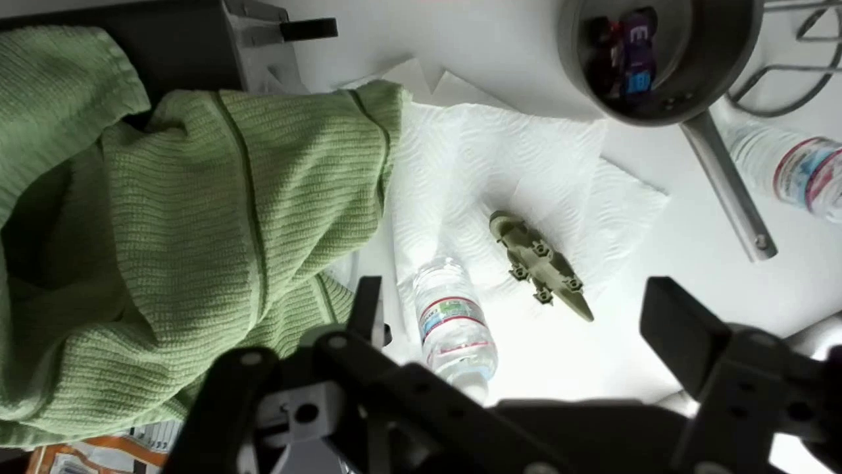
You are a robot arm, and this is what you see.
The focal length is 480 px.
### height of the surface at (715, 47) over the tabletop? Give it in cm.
4.4

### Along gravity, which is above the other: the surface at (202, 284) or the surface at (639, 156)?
surface at (202, 284)

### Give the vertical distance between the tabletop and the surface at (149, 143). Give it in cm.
24.2

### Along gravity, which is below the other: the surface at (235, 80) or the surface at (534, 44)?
surface at (534, 44)

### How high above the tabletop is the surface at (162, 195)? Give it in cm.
25.9

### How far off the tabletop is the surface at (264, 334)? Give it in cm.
24.6

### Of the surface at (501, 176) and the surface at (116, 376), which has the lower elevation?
surface at (501, 176)

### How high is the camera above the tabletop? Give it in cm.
49.6

